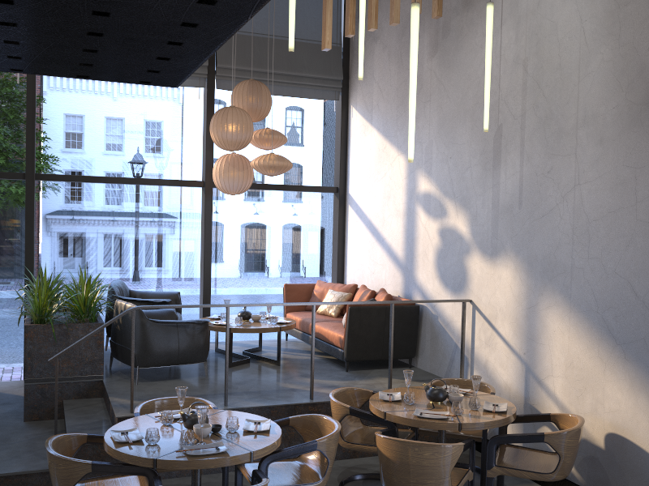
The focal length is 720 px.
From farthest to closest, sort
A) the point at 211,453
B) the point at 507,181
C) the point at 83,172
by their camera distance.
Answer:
the point at 83,172 → the point at 507,181 → the point at 211,453

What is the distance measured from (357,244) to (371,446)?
14.1ft

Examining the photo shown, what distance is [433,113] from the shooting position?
756cm

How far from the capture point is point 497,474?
493 cm

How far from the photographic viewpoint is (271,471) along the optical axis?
188 inches

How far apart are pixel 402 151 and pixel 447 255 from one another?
60.9 inches

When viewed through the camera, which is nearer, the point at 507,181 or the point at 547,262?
the point at 547,262

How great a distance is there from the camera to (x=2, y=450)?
230 inches

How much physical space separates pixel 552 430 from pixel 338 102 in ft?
18.1

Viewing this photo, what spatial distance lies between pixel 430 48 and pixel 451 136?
3.59 feet

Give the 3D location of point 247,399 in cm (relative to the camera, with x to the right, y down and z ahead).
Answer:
(-67, 136, 624)

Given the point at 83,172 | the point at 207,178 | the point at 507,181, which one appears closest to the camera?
the point at 507,181

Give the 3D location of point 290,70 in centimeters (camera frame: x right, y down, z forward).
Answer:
(-43, -224, 933)

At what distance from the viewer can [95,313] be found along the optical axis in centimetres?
694

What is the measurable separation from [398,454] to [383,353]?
3.12m

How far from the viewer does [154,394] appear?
637 cm

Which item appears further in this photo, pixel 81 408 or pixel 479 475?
pixel 81 408

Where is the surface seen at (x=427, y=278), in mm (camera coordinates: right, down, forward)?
(1099, 375, 7619)

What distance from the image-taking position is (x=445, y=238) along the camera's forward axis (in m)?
7.29

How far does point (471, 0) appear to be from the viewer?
272 inches

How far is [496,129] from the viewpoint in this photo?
6.50 meters

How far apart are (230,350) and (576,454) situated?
3807mm

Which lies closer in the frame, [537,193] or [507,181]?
[537,193]
